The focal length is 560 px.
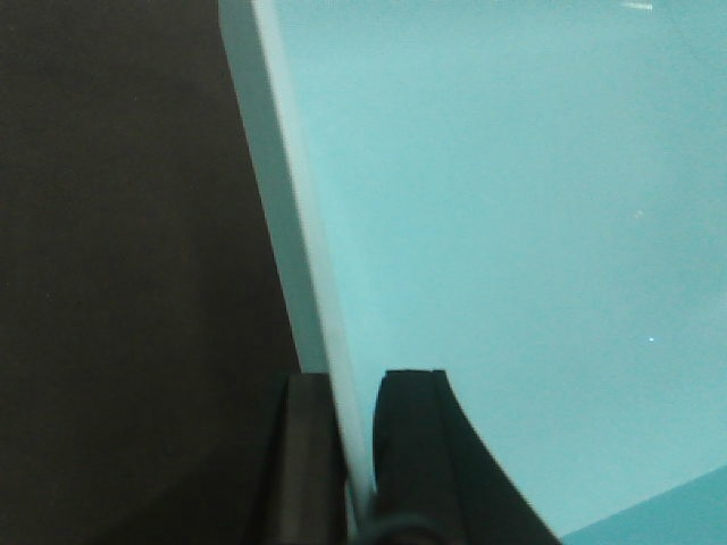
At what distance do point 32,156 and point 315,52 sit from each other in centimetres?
37.2

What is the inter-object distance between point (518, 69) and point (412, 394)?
167mm

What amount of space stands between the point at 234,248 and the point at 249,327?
0.07 metres

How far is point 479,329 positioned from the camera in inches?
8.13

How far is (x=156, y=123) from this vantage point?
52.2 centimetres

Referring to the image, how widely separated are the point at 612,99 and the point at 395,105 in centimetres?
10.1

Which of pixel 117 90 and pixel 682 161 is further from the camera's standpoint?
pixel 117 90

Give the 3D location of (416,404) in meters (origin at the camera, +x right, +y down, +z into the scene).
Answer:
(0.011, 0.026, 0.095)

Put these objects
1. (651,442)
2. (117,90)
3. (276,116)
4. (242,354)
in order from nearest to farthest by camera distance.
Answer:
1. (276,116)
2. (651,442)
3. (242,354)
4. (117,90)

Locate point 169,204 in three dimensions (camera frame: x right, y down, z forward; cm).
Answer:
(-15.8, -3.9, 49.4)

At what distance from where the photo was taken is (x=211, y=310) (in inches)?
18.30

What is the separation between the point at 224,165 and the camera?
53.0cm

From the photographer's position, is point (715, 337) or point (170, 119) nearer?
point (715, 337)

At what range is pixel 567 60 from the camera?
0.756 feet

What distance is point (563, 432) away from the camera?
0.707ft

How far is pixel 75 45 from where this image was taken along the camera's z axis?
51.8 cm

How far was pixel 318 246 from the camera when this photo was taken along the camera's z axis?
111 millimetres

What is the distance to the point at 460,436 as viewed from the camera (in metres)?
0.09

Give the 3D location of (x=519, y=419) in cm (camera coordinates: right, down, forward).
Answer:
(6.3, 6.4, 21.1)

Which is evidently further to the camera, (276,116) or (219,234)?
(219,234)

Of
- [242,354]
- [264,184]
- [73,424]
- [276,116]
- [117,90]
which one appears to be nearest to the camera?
[276,116]

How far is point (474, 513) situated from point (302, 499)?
26 mm

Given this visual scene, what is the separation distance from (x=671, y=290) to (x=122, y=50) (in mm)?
504
